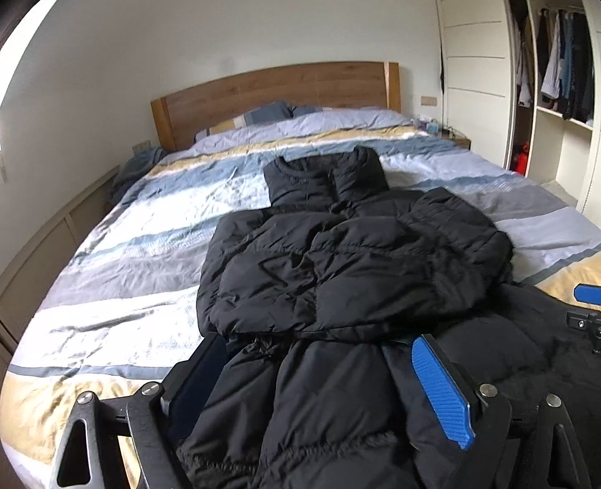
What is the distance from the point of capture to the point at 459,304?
0.746 feet

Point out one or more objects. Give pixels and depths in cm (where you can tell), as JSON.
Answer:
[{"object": "open wardrobe", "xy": [565, 84]}, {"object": "wooden headboard", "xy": [280, 89], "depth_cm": 159.5}, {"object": "black puffer jacket", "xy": [356, 265], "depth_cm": 27.2}, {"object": "low panelled wall", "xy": [42, 248]}, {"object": "bed", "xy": [146, 248], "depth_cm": 57.8}]

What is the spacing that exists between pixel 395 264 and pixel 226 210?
0.522m

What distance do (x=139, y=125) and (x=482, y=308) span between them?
2.209 metres

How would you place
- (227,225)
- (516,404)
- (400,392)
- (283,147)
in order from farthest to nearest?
1. (283,147)
2. (227,225)
3. (400,392)
4. (516,404)

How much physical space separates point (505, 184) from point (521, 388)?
0.754 meters

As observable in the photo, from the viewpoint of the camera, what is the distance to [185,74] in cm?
143.9

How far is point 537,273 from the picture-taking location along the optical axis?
1.066ft

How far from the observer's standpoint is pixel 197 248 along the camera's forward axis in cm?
54.2

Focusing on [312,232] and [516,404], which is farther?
[312,232]

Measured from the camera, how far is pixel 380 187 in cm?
58.5

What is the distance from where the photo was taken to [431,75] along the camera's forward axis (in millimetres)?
1644

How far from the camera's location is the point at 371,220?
314 millimetres

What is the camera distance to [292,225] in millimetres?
344

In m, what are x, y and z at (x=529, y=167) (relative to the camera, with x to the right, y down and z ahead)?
(1.515, -0.567, 1.168)

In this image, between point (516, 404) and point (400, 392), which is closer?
point (516, 404)

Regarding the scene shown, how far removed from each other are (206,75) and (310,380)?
1975 millimetres

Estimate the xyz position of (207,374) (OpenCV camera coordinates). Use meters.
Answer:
(-0.036, 0.047, 0.083)
